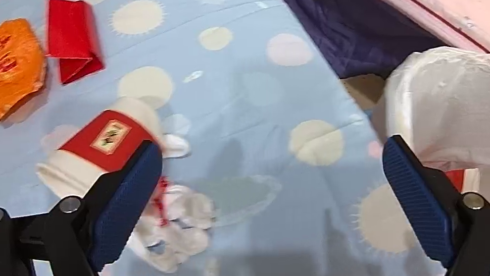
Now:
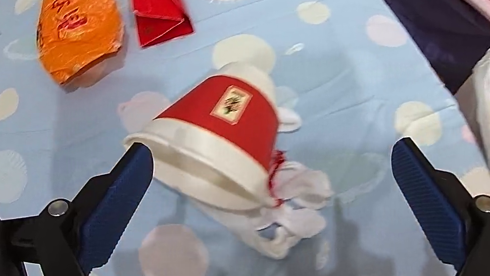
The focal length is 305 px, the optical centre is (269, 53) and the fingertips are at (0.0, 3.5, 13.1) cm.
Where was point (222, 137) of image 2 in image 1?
[99, 166]
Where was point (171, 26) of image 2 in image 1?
[81, 64]
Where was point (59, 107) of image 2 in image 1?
out of view
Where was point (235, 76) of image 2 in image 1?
[119, 110]
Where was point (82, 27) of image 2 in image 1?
[13, 69]
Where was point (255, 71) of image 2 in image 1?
[139, 104]
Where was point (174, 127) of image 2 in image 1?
[64, 158]
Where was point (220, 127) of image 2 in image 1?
[97, 157]
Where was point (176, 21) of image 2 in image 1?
[84, 59]
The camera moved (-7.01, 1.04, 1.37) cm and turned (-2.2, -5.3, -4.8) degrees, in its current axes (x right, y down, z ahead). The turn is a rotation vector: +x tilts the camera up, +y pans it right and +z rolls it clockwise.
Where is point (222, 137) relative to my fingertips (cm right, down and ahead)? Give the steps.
Match in image 1: (99, 166)
Lens distortion: too large to triangulate
Estimated depth ~ 15.3 cm
Right of the camera = (x - centre x) * depth / focal length = (222 - 269) * 15.3 / 305 = -2.4 cm
Down from the camera = (y - centre y) * depth / focal length = (137 - 53) * 15.3 / 305 = 4.2 cm
From the fingertips = (right, down, depth) - fingertips = (-2.4, 4.2, 15.3) - (0.0, 3.5, 13.1) = (-2.4, 0.7, 2.2) cm
Would the fingertips close on that exact spot? no
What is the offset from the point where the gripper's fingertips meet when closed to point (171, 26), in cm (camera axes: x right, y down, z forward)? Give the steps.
Match in image 1: (81, 64)
Lens distortion: too large to triangulate
Estimated depth ~ 25.2 cm
Right of the camera ~ -8.5 cm
Down from the camera ~ -2.4 cm
From the fingertips = (right, down, depth) - fingertips = (-8.5, -2.4, 25.2) - (0.0, 3.5, 13.1) = (-8.5, -5.9, 12.1) cm
Would the fingertips close on that exact spot? no
